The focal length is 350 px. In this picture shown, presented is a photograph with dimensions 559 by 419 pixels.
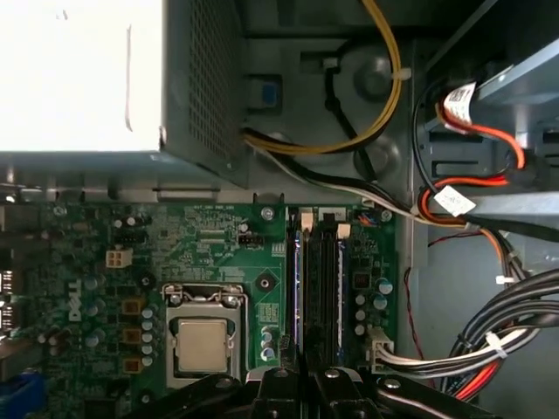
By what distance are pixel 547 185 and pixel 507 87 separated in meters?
0.04

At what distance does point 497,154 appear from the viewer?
214 millimetres

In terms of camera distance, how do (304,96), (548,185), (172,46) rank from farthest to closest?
(304,96), (548,185), (172,46)

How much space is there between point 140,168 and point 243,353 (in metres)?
0.14

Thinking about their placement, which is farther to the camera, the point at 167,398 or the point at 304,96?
the point at 304,96

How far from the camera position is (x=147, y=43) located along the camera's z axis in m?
0.07

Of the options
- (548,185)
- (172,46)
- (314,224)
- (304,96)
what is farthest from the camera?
(304,96)

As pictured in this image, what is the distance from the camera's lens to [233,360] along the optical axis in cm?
21.1

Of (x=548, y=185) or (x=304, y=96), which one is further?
(x=304, y=96)

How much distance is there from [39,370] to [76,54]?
22.5 centimetres

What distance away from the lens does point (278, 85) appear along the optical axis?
223 mm

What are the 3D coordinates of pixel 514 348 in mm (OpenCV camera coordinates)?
(106, 60, 154)

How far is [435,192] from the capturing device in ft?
0.50

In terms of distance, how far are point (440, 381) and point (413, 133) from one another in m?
0.14

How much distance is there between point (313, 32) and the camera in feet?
0.71

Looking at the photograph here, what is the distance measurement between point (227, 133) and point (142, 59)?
0.08 metres

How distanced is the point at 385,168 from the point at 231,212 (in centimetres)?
10.3

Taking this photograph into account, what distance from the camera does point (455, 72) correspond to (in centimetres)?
15.0

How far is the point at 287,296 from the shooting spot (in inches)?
8.19

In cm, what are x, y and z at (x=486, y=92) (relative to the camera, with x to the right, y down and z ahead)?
(8.9, -5.2, 14.7)

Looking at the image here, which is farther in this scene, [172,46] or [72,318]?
[72,318]

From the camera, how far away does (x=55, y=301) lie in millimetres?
219

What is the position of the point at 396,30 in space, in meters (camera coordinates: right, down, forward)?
(0.071, -0.111, 0.208)
